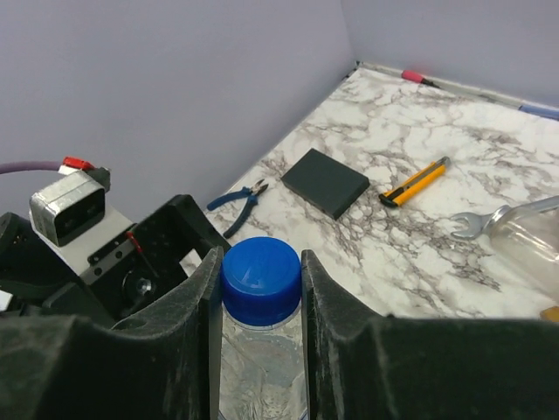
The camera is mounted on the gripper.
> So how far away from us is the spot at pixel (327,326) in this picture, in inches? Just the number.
2.9
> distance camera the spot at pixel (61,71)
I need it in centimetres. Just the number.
53.7
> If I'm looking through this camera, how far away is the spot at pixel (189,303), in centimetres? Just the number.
8.9
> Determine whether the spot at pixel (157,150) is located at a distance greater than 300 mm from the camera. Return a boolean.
true
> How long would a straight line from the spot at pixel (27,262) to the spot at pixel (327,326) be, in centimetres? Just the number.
29.3
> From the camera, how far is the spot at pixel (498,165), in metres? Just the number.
0.587
